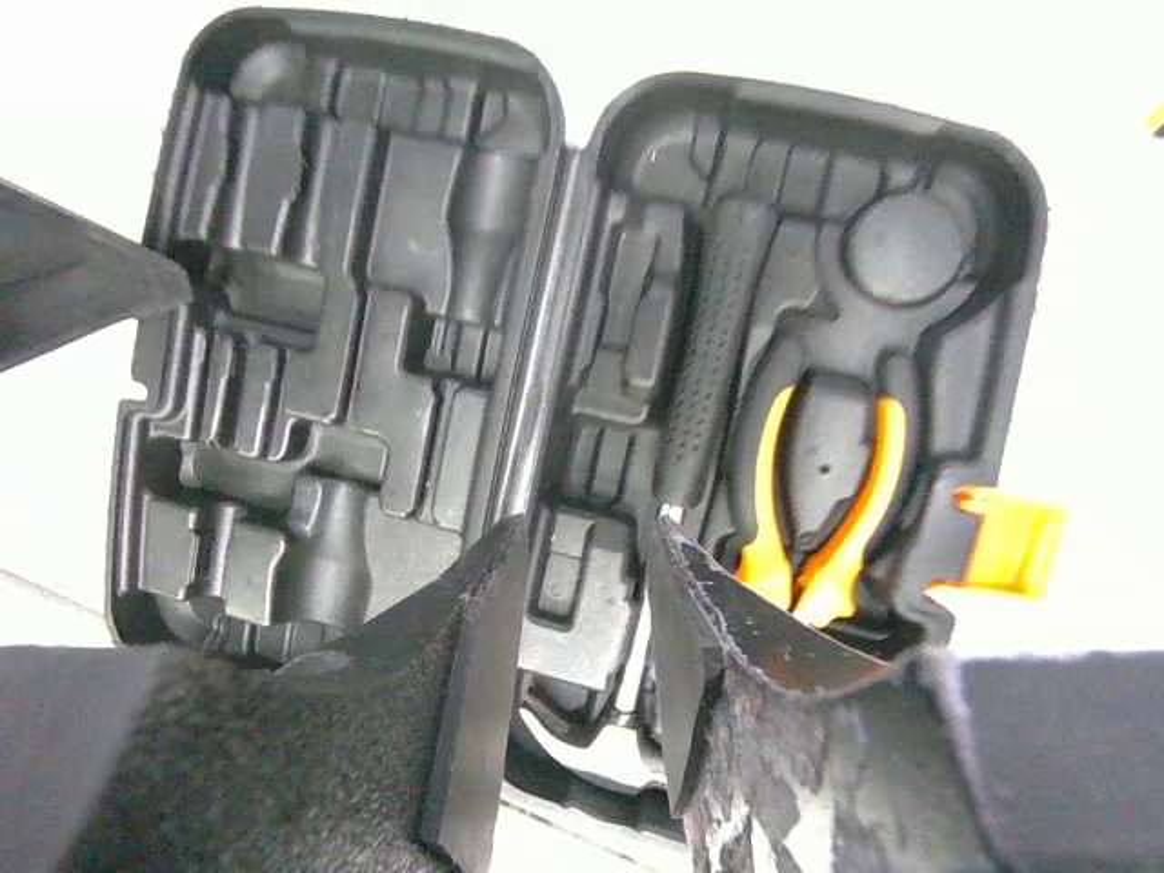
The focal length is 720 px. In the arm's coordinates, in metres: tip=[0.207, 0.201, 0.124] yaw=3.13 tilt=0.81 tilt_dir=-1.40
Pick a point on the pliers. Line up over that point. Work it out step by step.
Pliers: pixel (819, 592)
Spot straight below the gripper: (641, 474)
Error right in the picture ~ 0.060 m
Error up in the picture ~ -0.035 m
Picture right, in the arm's axes = (cos(yaw), sin(yaw)) = (cos(3.13), sin(3.13)) = (-1.000, 0.012)
Picture up, in the arm's axes = (-sin(yaw), cos(yaw)) = (-0.012, -1.000)
Move = error right * picture right + error up * picture up = 0.060 * (-1.000, 0.012) + (-0.035) * (-0.012, -1.000) = (-0.060, 0.036) m
New position = tip + move = (0.207, 0.201) + (-0.060, 0.036) = (0.147, 0.237) m
Distance to move = sqrt((-0.060)**2 + 0.036**2) = 0.070 m
Lined up before moving (within 0.02 m)? 0.070 >= 0.02, so no
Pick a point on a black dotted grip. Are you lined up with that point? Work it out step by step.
Black dotted grip: pixel (741, 226)
Spot straight below the gripper: (641, 474)
Error right in the picture ~ 0.033 m
Error up in the picture ~ 0.083 m
Picture right, in the arm's axes = (cos(yaw), sin(yaw)) = (cos(3.13), sin(3.13)) = (-1.000, 0.012)
Picture up, in the arm's axes = (-sin(yaw), cos(yaw)) = (-0.012, -1.000)
Move = error right * picture right + error up * picture up = 0.033 * (-1.000, 0.012) + 0.083 * (-0.012, -1.000) = (-0.034, -0.083) m
New position = tip + move = (0.207, 0.201) + (-0.034, -0.083) = (0.173, 0.118) m
Distance to move = sqrt((-0.034)**2 + (-0.083)**2) = 0.090 m
Lined up (within 0.02 m)? 0.090 >= 0.02, so no
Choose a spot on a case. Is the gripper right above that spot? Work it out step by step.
Case: pixel (426, 346)
Spot straight below the gripper: (641, 474)
Error right in the picture ~ -0.078 m
Error up in the picture ~ 0.046 m
Picture right, in the arm's axes = (cos(yaw), sin(yaw)) = (cos(3.13), sin(3.13)) = (-1.000, 0.012)
Picture up, in the arm's axes = (-sin(yaw), cos(yaw)) = (-0.012, -1.000)
Move = error right * picture right + error up * picture up = -0.078 * (-1.000, 0.012) + 0.046 * (-0.012, -1.000) = (0.077, -0.047) m
New position = tip + move = (0.207, 0.201) + (0.077, -0.047) = (0.284, 0.154) m
Distance to move = sqrt(0.077**2 + (-0.047)**2) = 0.090 m
Lined up (within 0.02 m)? 0.090 >= 0.02, so no
